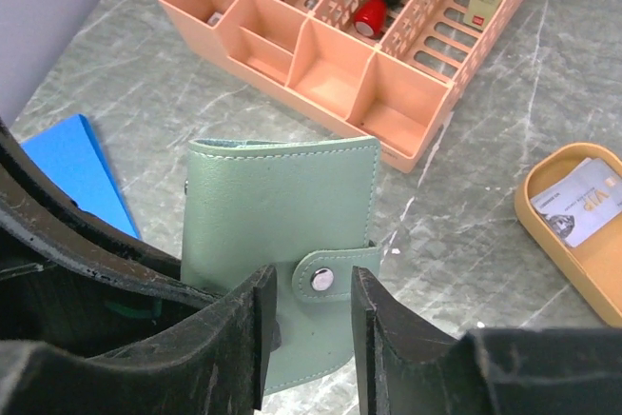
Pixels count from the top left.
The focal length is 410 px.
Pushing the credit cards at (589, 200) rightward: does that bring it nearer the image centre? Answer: no
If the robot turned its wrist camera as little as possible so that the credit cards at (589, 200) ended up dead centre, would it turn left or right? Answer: right
